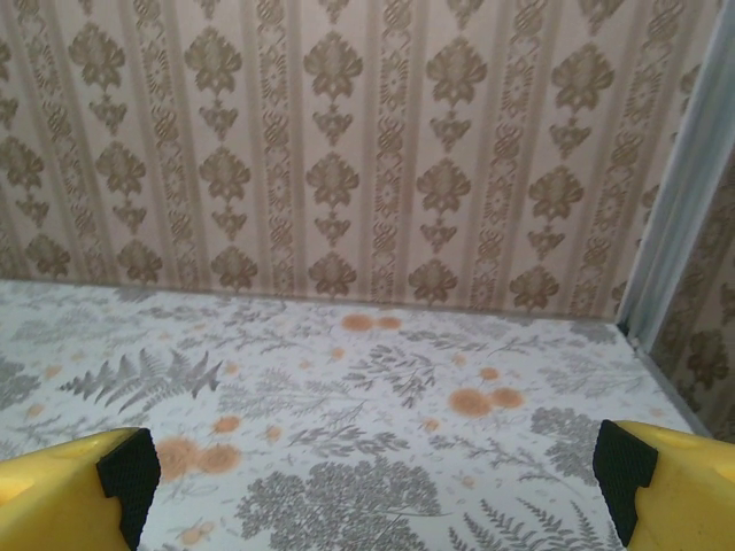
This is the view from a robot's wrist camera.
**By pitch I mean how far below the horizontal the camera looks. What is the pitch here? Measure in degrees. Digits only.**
27

